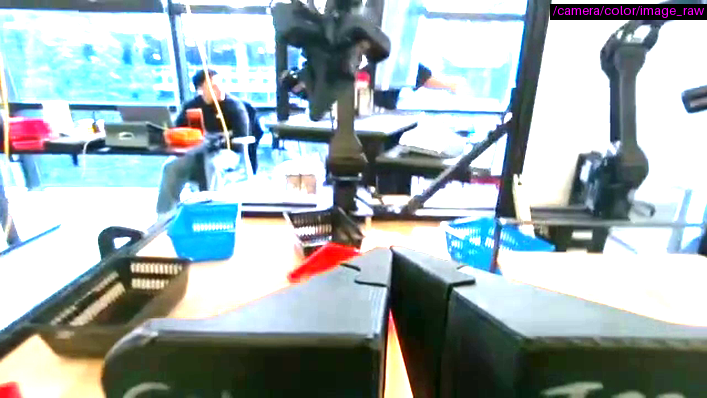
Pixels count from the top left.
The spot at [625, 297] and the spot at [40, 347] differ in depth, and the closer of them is the spot at [625, 297].
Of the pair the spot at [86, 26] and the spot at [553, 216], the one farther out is the spot at [86, 26].
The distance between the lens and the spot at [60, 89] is 304cm.
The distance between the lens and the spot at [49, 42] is 295cm.
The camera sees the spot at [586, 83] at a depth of 303cm.
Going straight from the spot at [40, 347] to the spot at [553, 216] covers 96cm.
